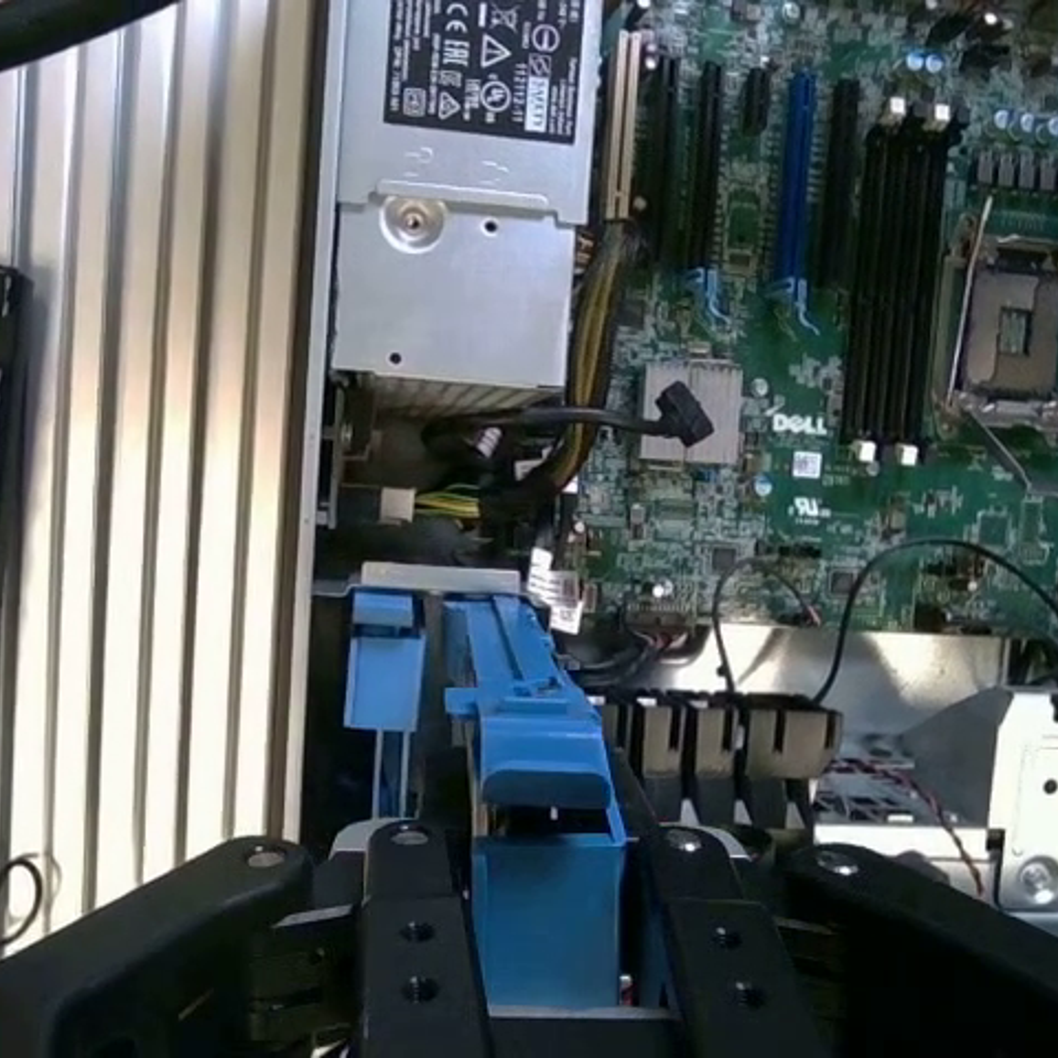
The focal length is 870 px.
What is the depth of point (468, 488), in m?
0.319
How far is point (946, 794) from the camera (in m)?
0.352
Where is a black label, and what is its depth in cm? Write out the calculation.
Pixel: (488, 67)
Endpoints: (391, 60), (578, 72)
Size in pixels = sqrt((578 - 391)^2 + (72 - 60)^2) = 187 px
Physical size ≈ 4.9 cm
Distance from the camera = focal length * physical size / size in pixels = 870 * 4.9 / 187 = 22.8 cm
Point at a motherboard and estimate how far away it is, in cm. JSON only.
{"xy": [884, 203], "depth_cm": 38.9}
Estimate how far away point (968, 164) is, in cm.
39.5
